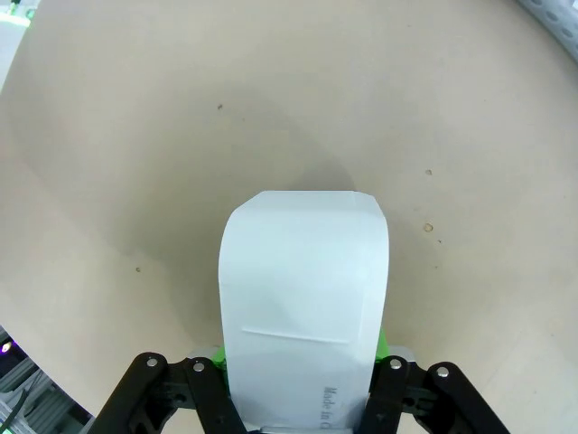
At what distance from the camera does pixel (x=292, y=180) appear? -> Roughly 0.150 m
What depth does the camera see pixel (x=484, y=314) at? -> Roughly 0.140 m
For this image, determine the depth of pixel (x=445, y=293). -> Roughly 0.143 m
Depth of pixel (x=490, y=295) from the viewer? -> Roughly 0.137 m
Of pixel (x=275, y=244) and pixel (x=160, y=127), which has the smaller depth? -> Pixel (x=275, y=244)
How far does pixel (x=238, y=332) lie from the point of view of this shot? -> Roughly 0.090 m
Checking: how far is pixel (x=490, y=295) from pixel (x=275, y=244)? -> Roughly 0.119 m
